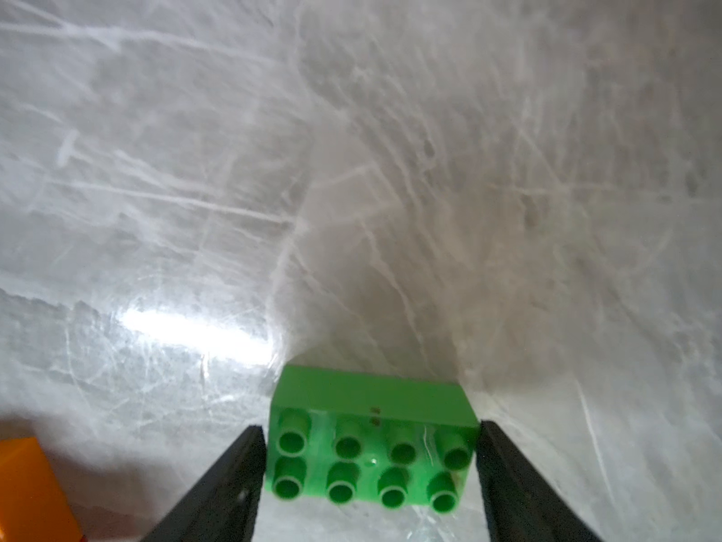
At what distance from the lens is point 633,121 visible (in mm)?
87

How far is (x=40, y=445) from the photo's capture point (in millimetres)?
113

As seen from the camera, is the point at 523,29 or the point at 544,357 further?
the point at 544,357

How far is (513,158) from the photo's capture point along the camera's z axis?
89 mm

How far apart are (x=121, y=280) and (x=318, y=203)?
67mm

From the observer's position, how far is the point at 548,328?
0.344 ft

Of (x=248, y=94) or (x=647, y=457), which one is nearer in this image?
(x=248, y=94)

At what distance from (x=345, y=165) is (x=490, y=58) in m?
0.05

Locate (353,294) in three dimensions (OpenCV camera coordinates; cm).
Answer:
(-0.2, 0.7, 10.0)

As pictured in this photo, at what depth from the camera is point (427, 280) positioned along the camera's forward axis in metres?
0.10

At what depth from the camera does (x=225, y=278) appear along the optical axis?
3.82 inches

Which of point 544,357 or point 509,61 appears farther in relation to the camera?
point 544,357

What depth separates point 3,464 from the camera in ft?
0.33

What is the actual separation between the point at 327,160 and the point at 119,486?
5.52 inches

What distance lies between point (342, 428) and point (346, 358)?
23 mm

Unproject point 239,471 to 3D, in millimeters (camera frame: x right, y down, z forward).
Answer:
(-32, 50, 81)

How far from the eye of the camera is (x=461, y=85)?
8.4cm
